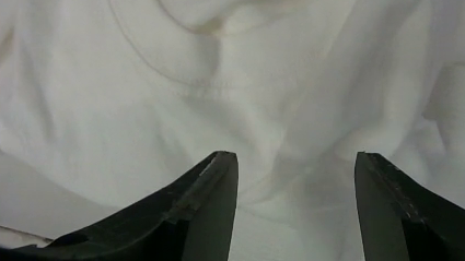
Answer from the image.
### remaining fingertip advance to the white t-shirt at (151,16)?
6.5 cm

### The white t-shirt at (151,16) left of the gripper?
yep

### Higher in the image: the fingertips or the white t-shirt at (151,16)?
the white t-shirt at (151,16)

